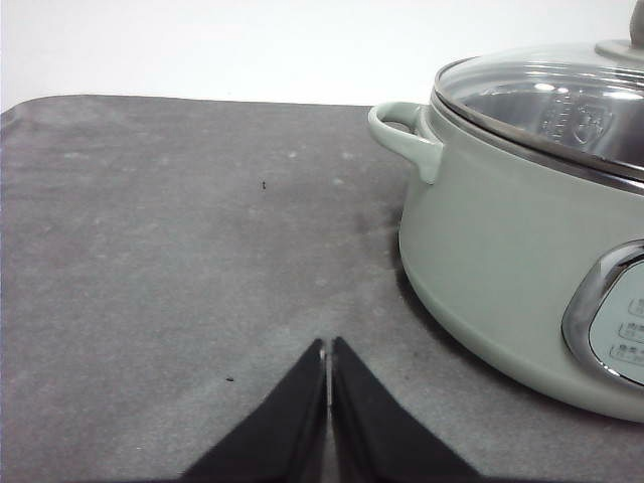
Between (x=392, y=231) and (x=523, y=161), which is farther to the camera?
(x=392, y=231)

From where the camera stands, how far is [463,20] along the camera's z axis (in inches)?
26.64

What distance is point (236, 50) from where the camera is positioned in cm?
66.9

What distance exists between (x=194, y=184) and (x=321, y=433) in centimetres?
40.5

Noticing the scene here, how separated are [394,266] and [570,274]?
0.554 feet

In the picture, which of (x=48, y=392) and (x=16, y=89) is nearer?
(x=48, y=392)

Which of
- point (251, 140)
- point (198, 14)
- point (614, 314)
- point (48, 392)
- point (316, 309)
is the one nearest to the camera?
point (614, 314)

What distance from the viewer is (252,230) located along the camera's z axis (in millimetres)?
393

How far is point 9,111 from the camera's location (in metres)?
0.613

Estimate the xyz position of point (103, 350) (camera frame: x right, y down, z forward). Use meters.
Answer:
(-0.137, 0.065, 0.272)

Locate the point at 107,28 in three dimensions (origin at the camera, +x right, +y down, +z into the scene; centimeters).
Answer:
(-31.6, -29.4, 63.7)

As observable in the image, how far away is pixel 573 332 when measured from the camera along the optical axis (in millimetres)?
208

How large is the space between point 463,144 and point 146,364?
21.4 centimetres

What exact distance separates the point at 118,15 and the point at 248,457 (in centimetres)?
72.1

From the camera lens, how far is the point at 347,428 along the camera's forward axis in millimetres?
83

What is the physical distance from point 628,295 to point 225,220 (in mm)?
310

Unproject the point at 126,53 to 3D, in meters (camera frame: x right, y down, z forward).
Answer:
(-0.298, -0.267, 0.656)

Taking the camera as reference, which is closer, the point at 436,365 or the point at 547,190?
the point at 547,190

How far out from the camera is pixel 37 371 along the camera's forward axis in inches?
10.07

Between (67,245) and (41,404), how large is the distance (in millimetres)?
157

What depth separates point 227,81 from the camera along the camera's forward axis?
69.0 cm

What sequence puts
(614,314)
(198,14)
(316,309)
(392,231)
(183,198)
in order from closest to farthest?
(614,314) → (316,309) → (392,231) → (183,198) → (198,14)

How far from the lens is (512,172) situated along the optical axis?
0.207 metres
